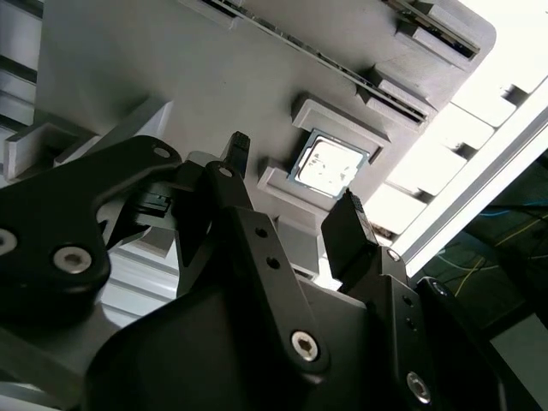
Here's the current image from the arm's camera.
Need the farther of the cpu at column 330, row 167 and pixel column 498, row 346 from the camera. pixel column 498, row 346
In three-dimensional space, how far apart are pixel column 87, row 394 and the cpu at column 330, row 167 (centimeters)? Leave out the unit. 17.4
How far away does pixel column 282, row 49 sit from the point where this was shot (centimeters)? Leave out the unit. 18.2
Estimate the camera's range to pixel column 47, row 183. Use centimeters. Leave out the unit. 7.6
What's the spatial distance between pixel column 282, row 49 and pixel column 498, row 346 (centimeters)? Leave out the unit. 187.5
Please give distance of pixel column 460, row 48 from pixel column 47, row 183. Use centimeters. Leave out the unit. 17.5
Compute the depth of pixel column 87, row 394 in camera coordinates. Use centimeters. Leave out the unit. 5.2
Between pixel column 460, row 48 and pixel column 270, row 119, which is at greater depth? pixel column 270, row 119
